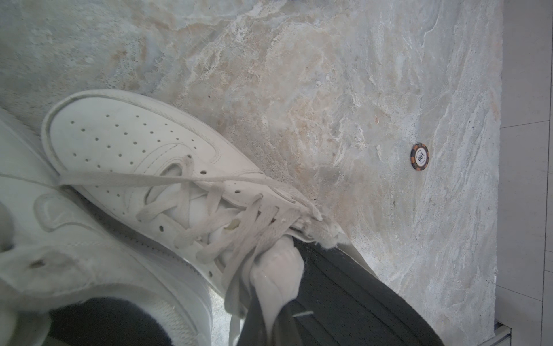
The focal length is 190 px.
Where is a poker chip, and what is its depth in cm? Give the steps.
Pixel: (419, 152)
Opposite edges: (419, 143), (419, 170)
Span in pixels = 170 - 143 = 27 px
Physical span ~ 4.0 cm
Depth = focal length * physical span / span in pixels = 190 * 4.0 / 27 = 28.1 cm
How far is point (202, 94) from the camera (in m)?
0.184
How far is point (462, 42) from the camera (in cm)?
33.0
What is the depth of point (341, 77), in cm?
24.2
